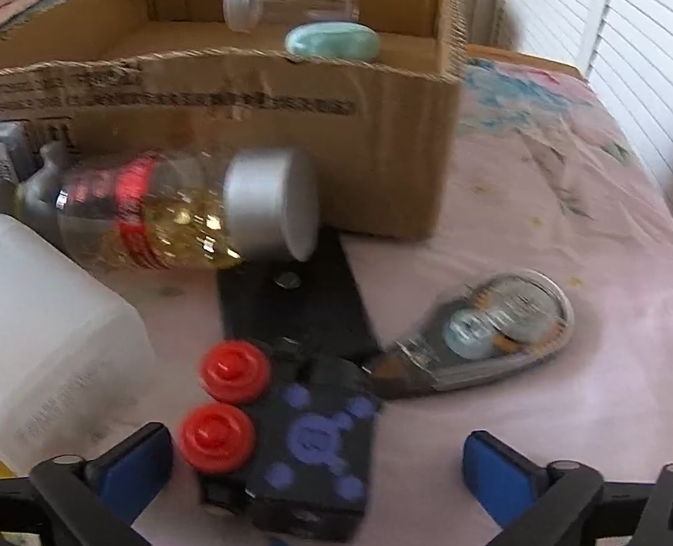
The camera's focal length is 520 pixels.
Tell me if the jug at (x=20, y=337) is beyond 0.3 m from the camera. No.
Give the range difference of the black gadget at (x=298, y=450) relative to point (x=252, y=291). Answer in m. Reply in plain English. -0.061 m.
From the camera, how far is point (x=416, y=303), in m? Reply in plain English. It's about 0.194 m away.
